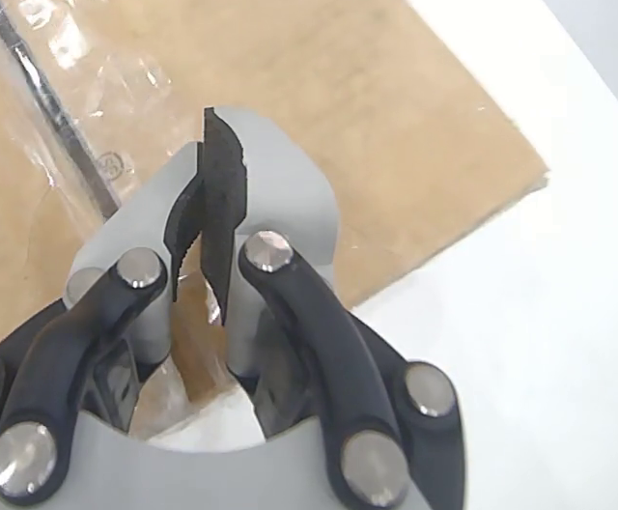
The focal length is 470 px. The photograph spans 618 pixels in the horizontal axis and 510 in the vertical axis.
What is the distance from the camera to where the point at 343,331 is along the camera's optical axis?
80mm

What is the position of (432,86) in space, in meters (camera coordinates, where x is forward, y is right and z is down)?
(0.146, 0.038, -0.051)

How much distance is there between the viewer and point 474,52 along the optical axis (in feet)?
1.042

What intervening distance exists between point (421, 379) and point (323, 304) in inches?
0.72

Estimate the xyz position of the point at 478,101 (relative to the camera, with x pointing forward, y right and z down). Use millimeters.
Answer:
(147, 52, -46)

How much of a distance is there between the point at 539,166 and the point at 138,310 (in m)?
0.124

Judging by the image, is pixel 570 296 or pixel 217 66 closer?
pixel 217 66

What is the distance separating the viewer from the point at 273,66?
0.141 meters

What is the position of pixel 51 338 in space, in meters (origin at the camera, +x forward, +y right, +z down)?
(0.070, -0.040, 0.014)

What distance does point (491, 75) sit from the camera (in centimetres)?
31.9

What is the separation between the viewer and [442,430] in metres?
0.078

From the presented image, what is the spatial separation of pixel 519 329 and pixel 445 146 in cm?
21.0

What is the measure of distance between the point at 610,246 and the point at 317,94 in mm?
264

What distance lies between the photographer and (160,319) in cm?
8.7

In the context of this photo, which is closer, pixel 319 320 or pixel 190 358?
pixel 319 320

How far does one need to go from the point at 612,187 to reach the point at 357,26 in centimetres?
25.6

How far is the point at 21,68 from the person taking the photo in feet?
0.445

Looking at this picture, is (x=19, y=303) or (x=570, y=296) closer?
(x=19, y=303)

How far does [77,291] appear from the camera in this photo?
0.265 feet

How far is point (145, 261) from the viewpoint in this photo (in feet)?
0.275

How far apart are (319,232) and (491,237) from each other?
0.247m

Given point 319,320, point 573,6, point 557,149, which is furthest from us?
point 573,6

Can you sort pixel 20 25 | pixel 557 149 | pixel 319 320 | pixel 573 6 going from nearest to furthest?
pixel 319 320 → pixel 20 25 → pixel 557 149 → pixel 573 6
